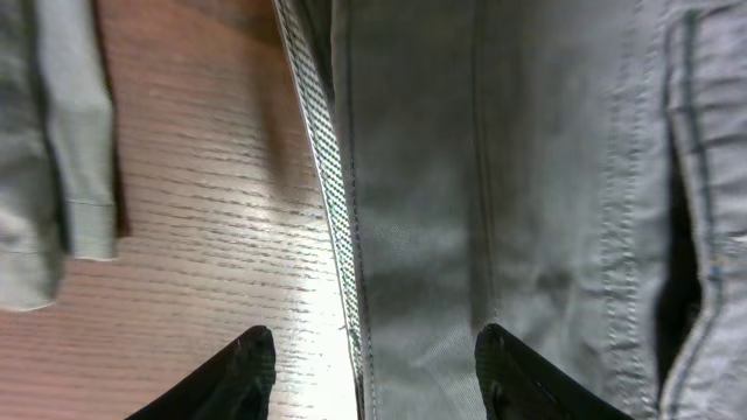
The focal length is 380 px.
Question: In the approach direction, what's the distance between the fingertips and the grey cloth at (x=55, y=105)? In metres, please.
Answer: 0.04 m

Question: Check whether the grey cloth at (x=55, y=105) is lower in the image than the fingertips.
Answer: no

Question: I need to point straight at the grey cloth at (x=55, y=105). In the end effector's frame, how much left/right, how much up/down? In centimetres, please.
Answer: left: 9 cm, then up: 5 cm

